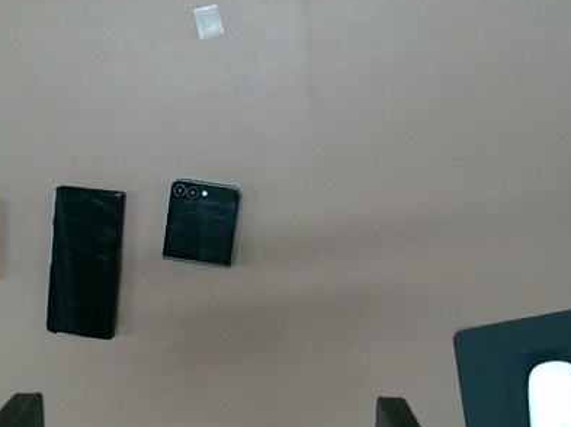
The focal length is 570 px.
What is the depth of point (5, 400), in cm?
61.3
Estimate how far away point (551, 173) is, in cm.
56.8
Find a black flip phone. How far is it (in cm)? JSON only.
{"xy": [89, 215], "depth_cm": 57.5}
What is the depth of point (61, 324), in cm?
59.2
